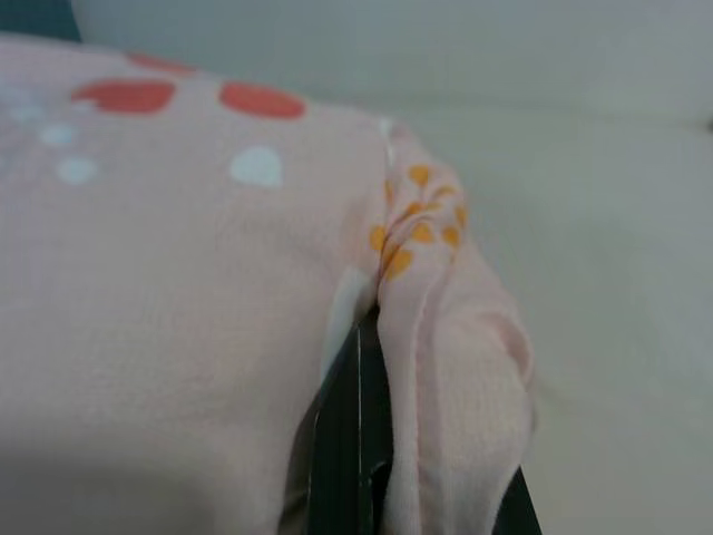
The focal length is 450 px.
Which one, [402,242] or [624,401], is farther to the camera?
[624,401]

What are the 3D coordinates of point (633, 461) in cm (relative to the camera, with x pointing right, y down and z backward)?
(15.8, 11.4, -25.6)

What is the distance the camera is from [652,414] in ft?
0.93

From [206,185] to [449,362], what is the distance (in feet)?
0.20

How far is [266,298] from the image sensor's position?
0.286 ft

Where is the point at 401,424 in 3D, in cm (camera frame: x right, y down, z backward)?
(0.7, 2.4, -6.6)

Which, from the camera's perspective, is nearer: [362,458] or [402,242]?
[362,458]

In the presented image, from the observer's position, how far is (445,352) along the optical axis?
0.07 m

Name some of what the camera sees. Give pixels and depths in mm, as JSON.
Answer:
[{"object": "cover", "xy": [446, 333], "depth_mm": 78}]

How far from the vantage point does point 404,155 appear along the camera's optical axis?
4.99 inches

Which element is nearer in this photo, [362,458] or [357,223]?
[362,458]

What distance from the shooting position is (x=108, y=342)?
0.234 feet

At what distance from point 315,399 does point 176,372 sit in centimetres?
2.3

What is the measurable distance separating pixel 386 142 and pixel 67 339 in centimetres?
9.0

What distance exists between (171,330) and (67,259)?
2.3cm

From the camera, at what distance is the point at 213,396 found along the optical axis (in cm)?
7.3

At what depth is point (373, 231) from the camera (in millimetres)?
107

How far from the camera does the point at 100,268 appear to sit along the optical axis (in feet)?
0.26
